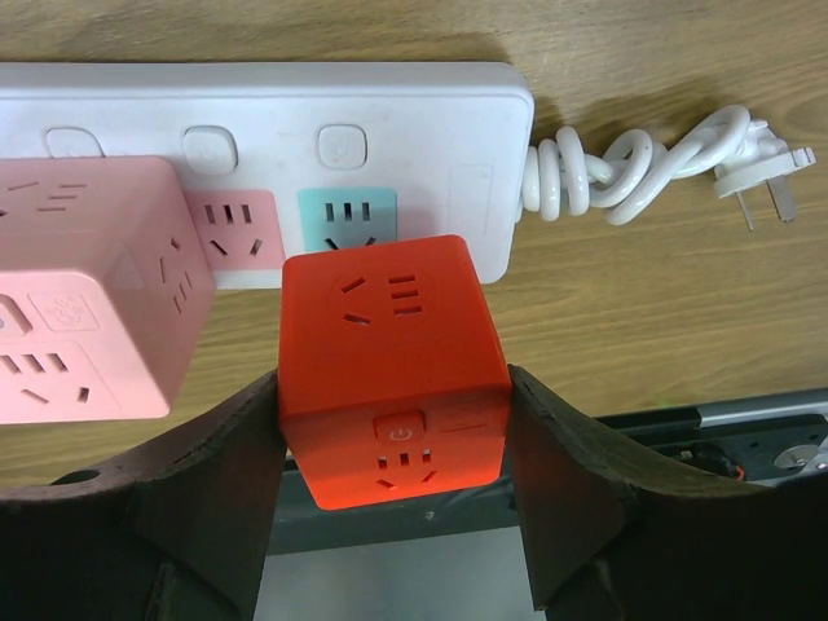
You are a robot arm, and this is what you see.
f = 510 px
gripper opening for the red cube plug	0.056 meters
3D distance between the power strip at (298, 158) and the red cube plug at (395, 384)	0.086 meters
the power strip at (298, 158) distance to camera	0.167 meters
